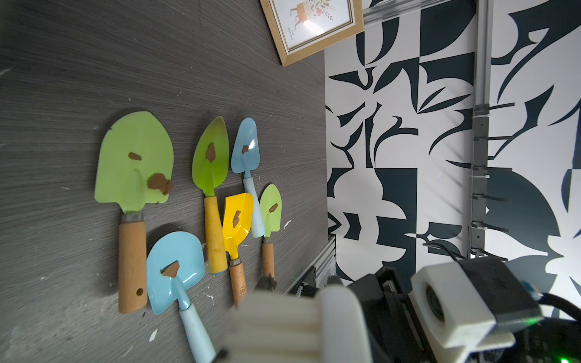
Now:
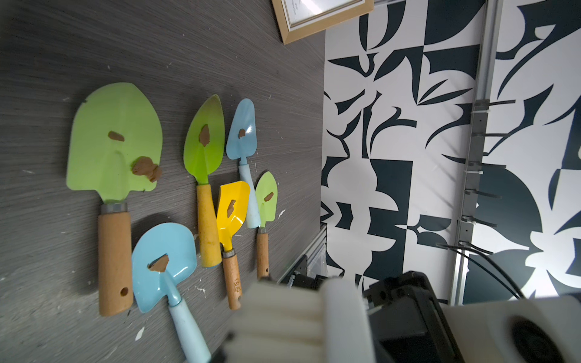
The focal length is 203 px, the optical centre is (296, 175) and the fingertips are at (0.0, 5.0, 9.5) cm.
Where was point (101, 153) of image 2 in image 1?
[122, 171]
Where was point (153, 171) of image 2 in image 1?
[166, 186]
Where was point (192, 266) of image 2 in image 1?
[201, 273]
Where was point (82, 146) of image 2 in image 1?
[108, 166]
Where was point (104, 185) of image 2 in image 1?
[125, 198]
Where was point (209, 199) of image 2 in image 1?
[215, 210]
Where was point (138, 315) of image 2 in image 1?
[152, 317]
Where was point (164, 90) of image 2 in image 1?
[175, 115]
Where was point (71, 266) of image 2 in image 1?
[96, 269]
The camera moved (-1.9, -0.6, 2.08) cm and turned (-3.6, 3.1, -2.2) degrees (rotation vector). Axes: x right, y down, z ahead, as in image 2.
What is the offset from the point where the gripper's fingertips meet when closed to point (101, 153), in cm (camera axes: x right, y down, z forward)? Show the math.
Match in image 1: (122, 171)
Lens distortion: small
Corrected for the turn = (122, 171) rotated by (3.6, -3.1, 2.2) degrees = (102, 150)
Parallax in y = 150 − 153 = -3 px, too small to triangulate
Depth ≈ 17.4 cm
Right of the camera ≈ -16.8 cm
Down from the camera ≈ -1.7 cm
Offset = (right, down, depth) − fingertips = (-16.8, -1.7, 17.4) − (0.0, 5.0, 9.5) = (-16.8, -6.7, 7.9) cm
Between the fingers? no
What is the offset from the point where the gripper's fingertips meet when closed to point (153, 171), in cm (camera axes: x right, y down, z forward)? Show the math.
Match in image 1: (166, 186)
Lens distortion: small
Corrected for the turn = (166, 186) rotated by (3.6, -3.1, 2.2) degrees = (150, 168)
Parallax in x = 150 − 153 = -3 px, too small to triangulate
Depth ≈ 21.3 cm
Right of the camera = (x − centre x) × depth ÷ focal length = (153 − 296) × 21.3 ÷ 203 = -15.0 cm
Down from the camera = (y − centre y) × depth ÷ focal length = (171 − 175) × 21.3 ÷ 203 = -0.4 cm
Offset = (right, down, depth) − fingertips = (-15.0, -0.4, 21.3) − (0.0, 5.0, 9.5) = (-15.0, -5.4, 11.8) cm
Between the fingers? no
